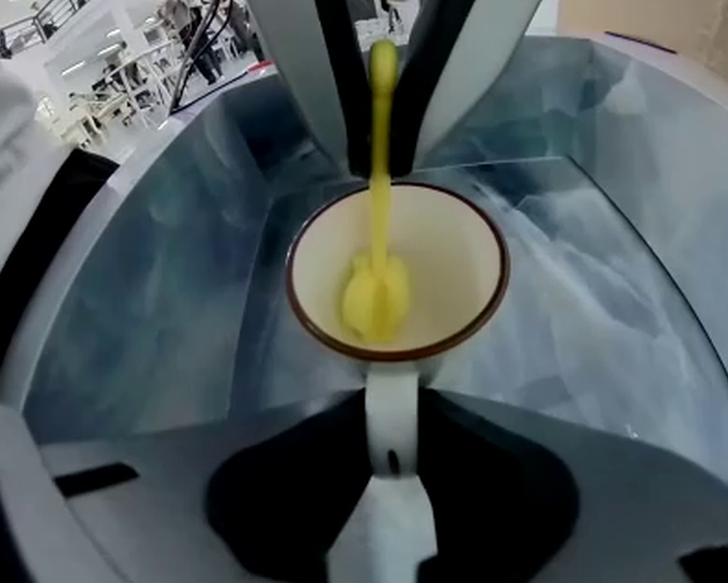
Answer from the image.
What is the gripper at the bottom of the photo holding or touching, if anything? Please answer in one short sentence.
The gripper is holding the white handle of the cup.
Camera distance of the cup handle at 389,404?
Around 96 mm
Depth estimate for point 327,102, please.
Around 66 mm
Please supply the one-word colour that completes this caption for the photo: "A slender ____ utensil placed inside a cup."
Yellow
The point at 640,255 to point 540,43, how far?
Around 206 mm
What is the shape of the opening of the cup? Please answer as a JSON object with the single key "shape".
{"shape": "round"}
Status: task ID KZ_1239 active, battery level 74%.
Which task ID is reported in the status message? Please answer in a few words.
Task ID KZ_1239
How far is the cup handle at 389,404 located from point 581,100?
Around 325 mm
